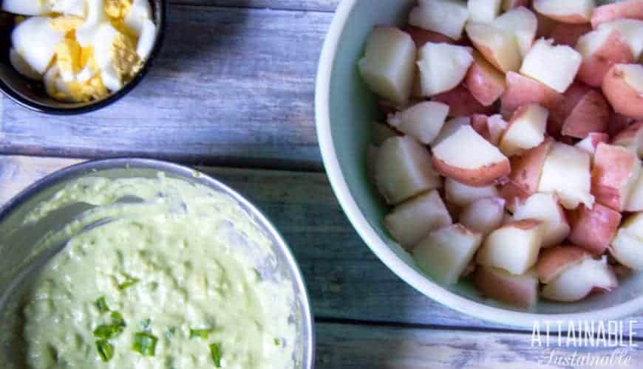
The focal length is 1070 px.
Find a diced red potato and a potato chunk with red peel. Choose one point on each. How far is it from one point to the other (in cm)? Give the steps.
Diced red potato: pixel (469, 158), depth ≈ 43.2 cm
Potato chunk with red peel: pixel (389, 64), depth ≈ 44.1 cm
Difference across the image ≈ 5.0 cm
Depth difference = 44.1 − 43.2 = 0.9 cm
Total distance = √(difference across the image² + depth difference²) = √(5.0² + 0.9²) = 5.1 cm
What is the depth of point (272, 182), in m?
0.493
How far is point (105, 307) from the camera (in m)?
0.476
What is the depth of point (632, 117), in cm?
44.0
